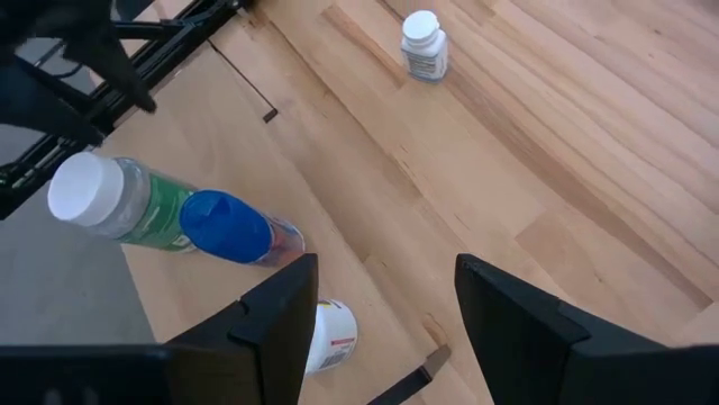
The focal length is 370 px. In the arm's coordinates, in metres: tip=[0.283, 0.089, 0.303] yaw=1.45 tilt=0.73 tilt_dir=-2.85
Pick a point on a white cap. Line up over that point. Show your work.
White cap: pixel (88, 179)
Going straight down, the gripper lands at: (464, 302)
Error right in the image: about -0.233 m
Error up in the image: about 0.076 m
Image right, in the arm's axes = (cos(yaw), sin(yaw)) = (cos(1.45), sin(1.45)) = (0.121, 0.993)
Image up, in the arm's axes = (-sin(yaw), cos(yaw)) = (-0.993, 0.121)
Move = error right * image right + error up * image up = -0.233 * (0.121, 0.993) + 0.076 * (-0.993, 0.121) = (-0.104, -0.222) m
Target = tip + move = (0.283, 0.089) + (-0.104, -0.222) = (0.179, -0.133) m
Length of the move = sqrt((-0.104)^2 + (-0.222)^2) = 0.245 m
Lined up before moving (within 0.02 m)? 0.245 >= 0.02, so no
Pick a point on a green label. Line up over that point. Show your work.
Green label: pixel (158, 234)
Going straight down, the gripper lands at: (464, 302)
Error right in the image: about -0.216 m
Error up in the image: about 0.046 m
Image right, in the arm's axes = (cos(yaw), sin(yaw)) = (cos(1.45), sin(1.45)) = (0.121, 0.993)
Image up, in the arm's axes = (-sin(yaw), cos(yaw)) = (-0.993, 0.121)
Move = error right * image right + error up * image up = -0.216 * (0.121, 0.993) + 0.046 * (-0.993, 0.121) = (-0.072, -0.209) m
Target = tip + move = (0.283, 0.089) + (-0.072, -0.209) = (0.211, -0.120) m
Length of the move = sqrt((-0.072)^2 + (-0.209)^2) = 0.221 m
Lined up before moving (within 0.02 m)? 0.221 >= 0.02, so no
